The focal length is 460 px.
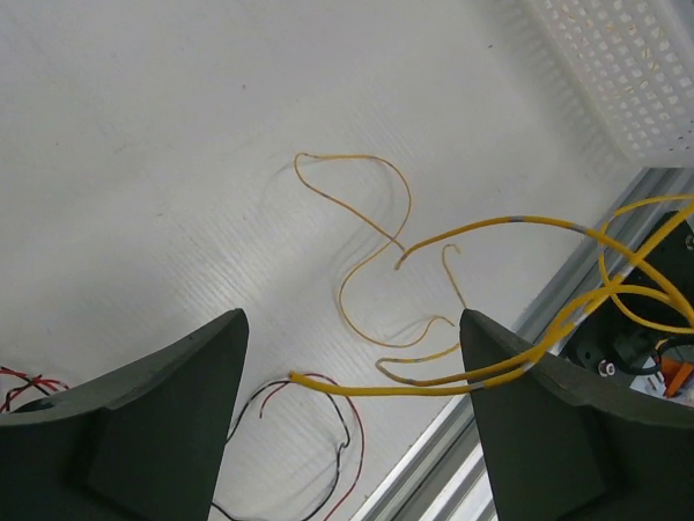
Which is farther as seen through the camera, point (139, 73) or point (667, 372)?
point (667, 372)

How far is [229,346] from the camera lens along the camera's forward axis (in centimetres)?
13.2

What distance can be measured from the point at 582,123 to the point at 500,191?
4.91 inches

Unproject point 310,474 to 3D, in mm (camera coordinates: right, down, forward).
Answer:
(-25, 139, 289)

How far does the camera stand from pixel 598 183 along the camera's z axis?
0.417 m

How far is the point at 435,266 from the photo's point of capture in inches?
13.32

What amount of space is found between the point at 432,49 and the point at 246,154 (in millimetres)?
175

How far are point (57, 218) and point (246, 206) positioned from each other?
4.09 inches

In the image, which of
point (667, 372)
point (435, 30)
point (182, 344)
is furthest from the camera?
point (667, 372)

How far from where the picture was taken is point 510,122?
14.96 inches

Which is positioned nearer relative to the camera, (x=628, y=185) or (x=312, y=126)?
(x=312, y=126)

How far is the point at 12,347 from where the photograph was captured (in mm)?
233

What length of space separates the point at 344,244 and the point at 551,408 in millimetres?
238

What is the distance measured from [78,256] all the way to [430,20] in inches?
11.97

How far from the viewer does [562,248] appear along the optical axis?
1.286ft

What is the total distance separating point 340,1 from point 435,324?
0.244 meters

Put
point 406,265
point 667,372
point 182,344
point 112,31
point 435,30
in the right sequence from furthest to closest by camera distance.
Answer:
point 667,372 → point 435,30 → point 406,265 → point 112,31 → point 182,344

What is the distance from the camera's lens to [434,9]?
358 millimetres

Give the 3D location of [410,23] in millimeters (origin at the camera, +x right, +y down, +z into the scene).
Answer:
(47, -181, 348)

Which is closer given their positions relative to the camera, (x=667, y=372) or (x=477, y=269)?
(x=477, y=269)

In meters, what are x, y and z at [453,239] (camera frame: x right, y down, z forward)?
(0.079, -0.016, 0.347)

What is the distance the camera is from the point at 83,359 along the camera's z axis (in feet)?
0.804

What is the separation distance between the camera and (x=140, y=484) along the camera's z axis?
79 millimetres
